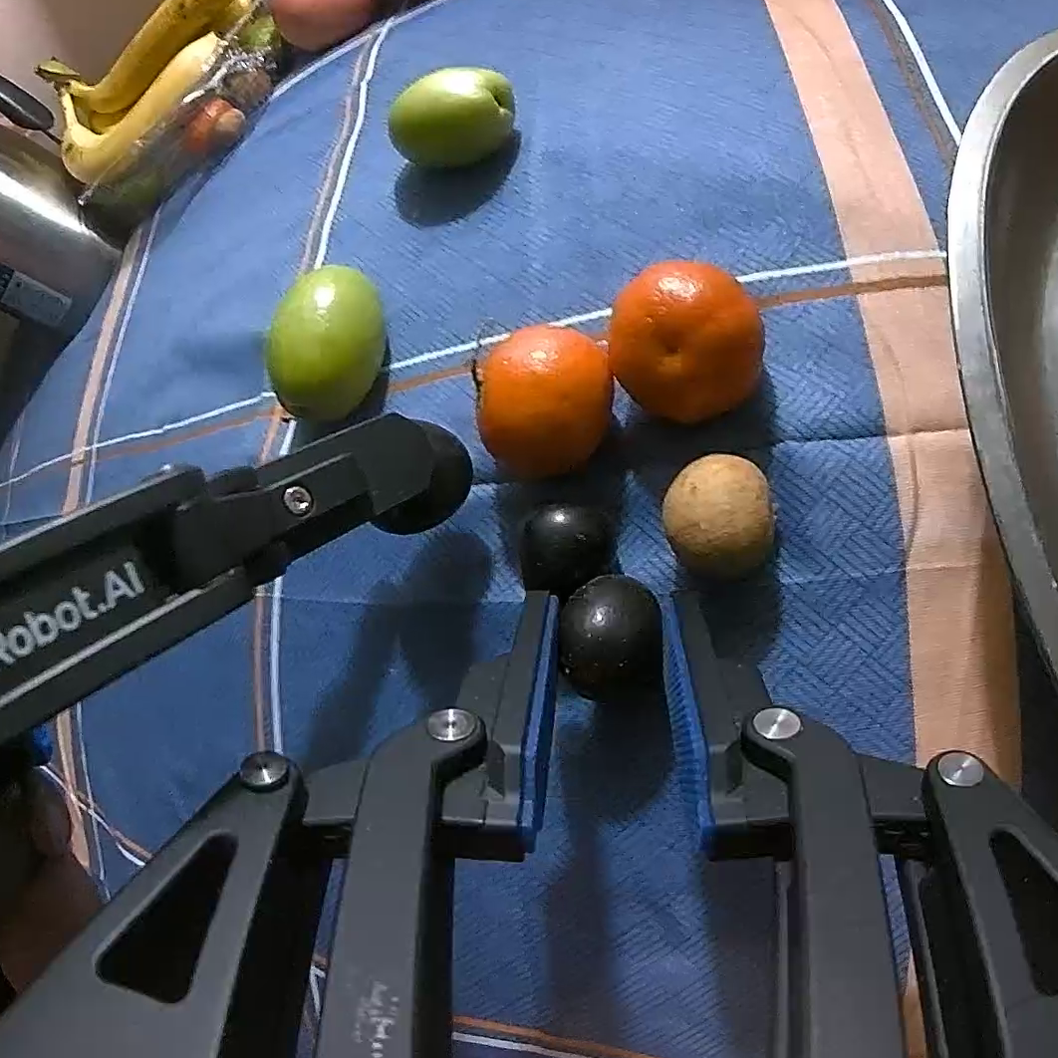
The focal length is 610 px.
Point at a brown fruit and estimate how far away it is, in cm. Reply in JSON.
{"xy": [718, 516], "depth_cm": 11.8}
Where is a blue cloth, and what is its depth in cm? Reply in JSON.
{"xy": [706, 68], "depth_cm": 17.3}
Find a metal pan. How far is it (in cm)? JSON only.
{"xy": [985, 367], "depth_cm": 9.6}
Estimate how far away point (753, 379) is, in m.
0.131
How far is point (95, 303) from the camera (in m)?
0.328
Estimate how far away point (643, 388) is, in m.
0.133
